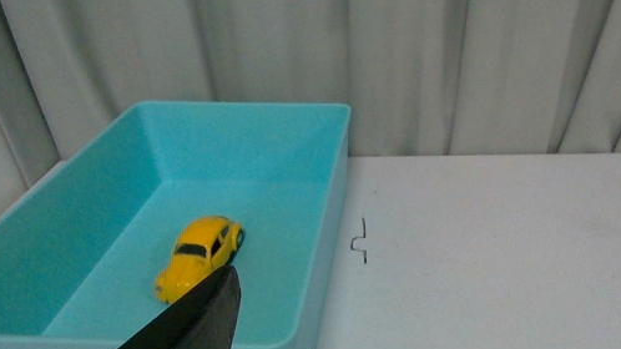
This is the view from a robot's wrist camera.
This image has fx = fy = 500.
How far left/right must the TCP travel to sit in line with the turquoise bin seen at (314, 269)? Roughly is fine. Tell me briefly.
Answer: About 56 millimeters to the left, I think.
How far left/right must the TCP travel to sit in line with the yellow beetle toy seen at (198, 253)? Roughly is fine. Tell me briefly.
Answer: About 164 millimeters to the left, I think.
Given the gripper's current pointing direction, how far ahead of the fingertips is the turquoise bin seen at (314, 269)? Roughly is fine. Tell me briefly.
Answer: Around 176 millimeters to go.
Along the approach direction, how far must the gripper still advance to reach the yellow beetle toy seen at (198, 253)? Roughly is fine. Tell me briefly.
Answer: 244 millimeters from the fingertips.
